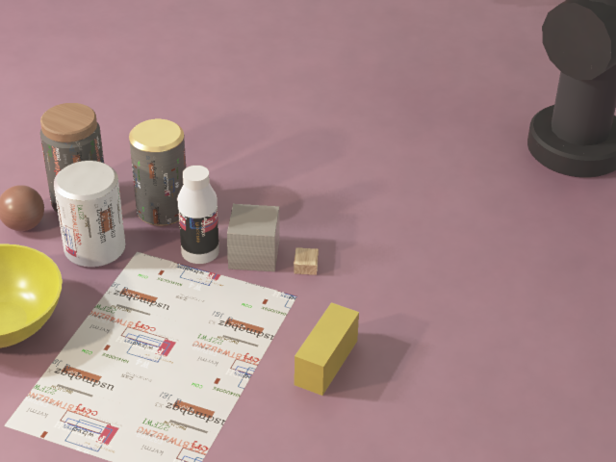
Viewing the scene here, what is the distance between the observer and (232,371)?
1285mm

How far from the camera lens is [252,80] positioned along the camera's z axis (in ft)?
5.682

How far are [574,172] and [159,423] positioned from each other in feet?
2.181

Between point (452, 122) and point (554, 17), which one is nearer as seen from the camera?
point (554, 17)

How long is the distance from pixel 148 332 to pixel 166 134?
247 mm

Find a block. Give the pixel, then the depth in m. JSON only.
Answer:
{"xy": [253, 238], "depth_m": 1.378}

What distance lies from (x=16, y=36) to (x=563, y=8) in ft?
2.789

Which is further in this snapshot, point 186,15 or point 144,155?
point 186,15

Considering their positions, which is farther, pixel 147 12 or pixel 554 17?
pixel 147 12

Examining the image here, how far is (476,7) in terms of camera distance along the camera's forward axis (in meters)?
1.909

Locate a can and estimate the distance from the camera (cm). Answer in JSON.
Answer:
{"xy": [158, 169], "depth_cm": 141.1}

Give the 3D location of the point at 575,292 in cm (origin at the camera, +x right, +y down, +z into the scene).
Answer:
(31.6, 7.2, 139.1)

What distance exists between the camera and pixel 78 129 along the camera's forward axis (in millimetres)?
1399

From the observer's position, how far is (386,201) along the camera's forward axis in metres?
1.517

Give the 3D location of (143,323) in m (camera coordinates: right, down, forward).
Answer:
(-0.187, 0.106, 1.338)

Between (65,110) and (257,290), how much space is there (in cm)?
32.3

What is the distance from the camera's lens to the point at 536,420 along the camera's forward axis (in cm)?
123.8

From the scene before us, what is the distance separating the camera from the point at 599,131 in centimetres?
154.7

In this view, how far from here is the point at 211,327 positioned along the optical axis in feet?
4.381
